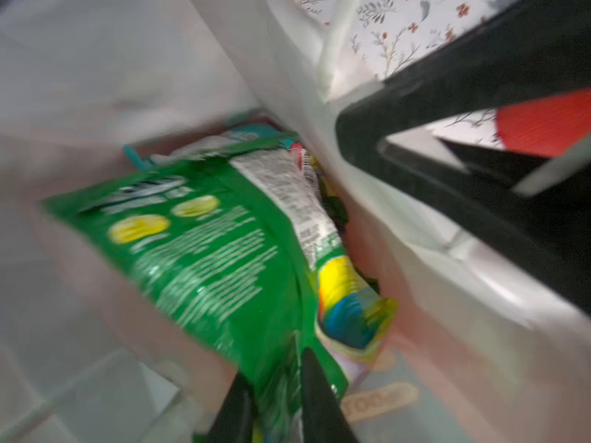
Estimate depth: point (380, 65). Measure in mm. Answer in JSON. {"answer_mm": 352}
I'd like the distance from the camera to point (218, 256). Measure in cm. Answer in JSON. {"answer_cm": 9.1}
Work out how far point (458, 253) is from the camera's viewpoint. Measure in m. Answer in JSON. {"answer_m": 0.081}
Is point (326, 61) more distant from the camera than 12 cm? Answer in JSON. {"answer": false}
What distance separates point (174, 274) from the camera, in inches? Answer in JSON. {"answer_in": 3.2}
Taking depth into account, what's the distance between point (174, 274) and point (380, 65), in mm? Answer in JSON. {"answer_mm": 381}
